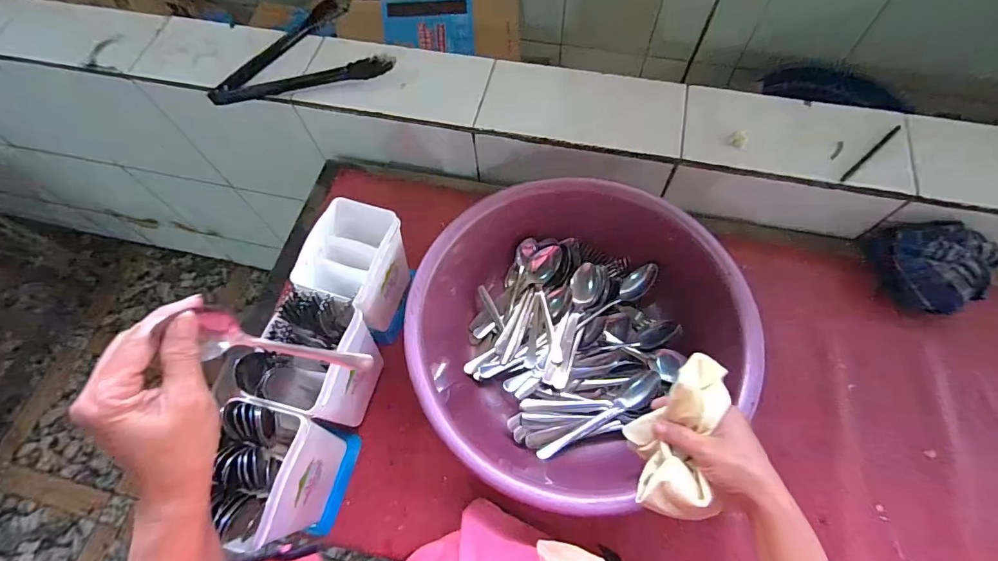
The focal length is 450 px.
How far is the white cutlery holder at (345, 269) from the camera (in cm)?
59.7
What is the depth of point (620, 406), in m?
0.540
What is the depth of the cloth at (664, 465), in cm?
42.4
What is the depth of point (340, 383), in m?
0.499
